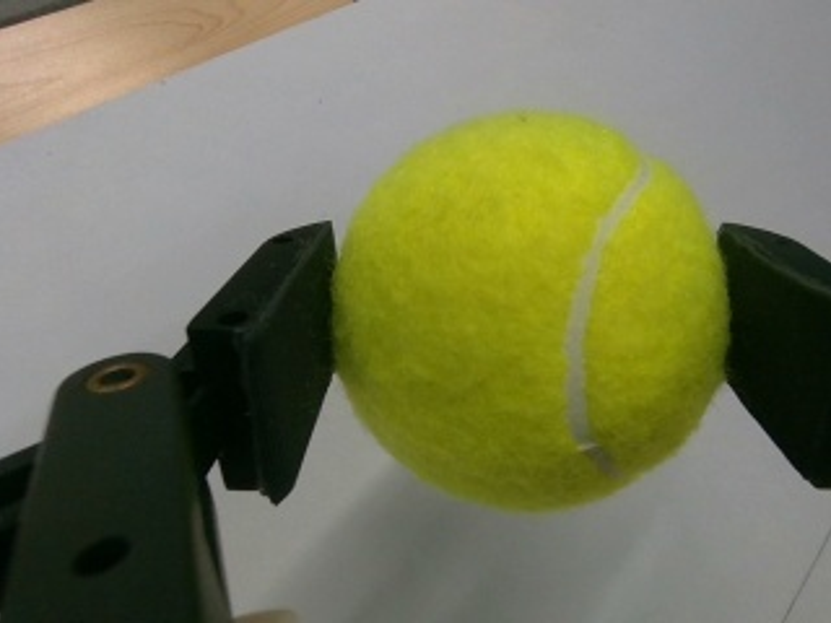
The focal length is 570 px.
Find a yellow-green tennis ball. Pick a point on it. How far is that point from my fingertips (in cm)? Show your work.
Where the fingertips would meet: pixel (513, 287), depth ~ 10.8 cm
Yellow-green tennis ball: pixel (531, 305), depth ~ 8.1 cm
Ahead = object depth - fingertip depth = 8.1 - 10.8 = -2.7 cm
Right of the fingertips ~ 0.1 cm
Down from the fingertips ~ 0.4 cm
Distance = sqrt(ahead**2 + right**2 + down**2) = sqrt((-2.7)**2 + 0.1**2 + 0.4**2) = 2.7 cm
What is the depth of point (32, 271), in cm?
18.3
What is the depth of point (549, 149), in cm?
8.8
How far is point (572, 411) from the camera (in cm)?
8.4
